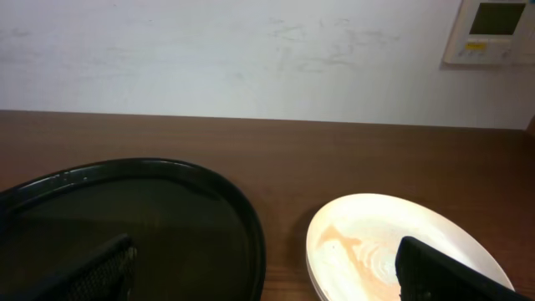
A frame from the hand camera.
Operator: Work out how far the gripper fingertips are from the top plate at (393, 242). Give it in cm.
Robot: 27.4 cm.
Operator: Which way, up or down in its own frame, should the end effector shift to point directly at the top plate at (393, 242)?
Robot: Down.
